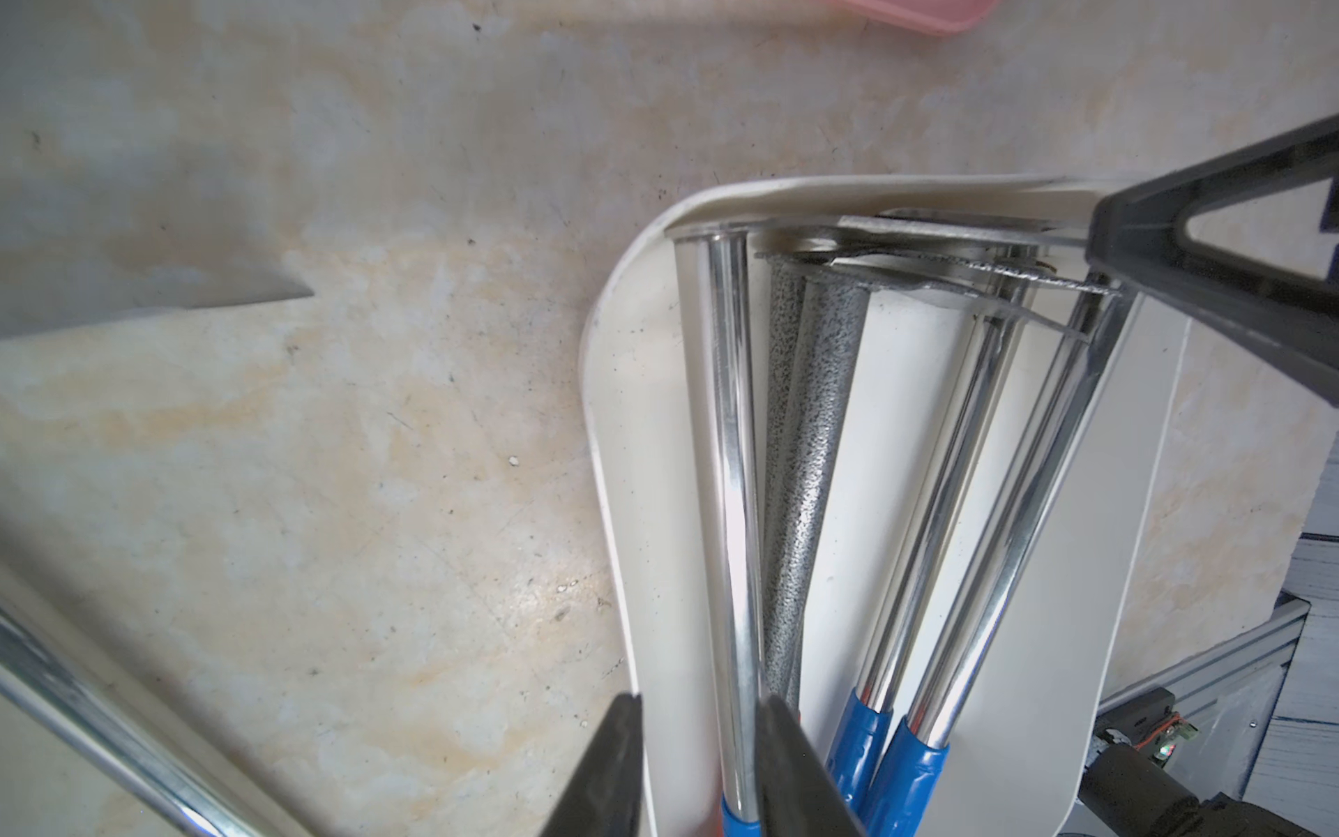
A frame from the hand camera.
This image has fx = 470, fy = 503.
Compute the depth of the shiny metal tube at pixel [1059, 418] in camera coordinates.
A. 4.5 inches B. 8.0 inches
B. 8.0 inches

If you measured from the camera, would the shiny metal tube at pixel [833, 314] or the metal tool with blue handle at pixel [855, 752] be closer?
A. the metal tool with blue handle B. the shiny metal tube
B. the shiny metal tube

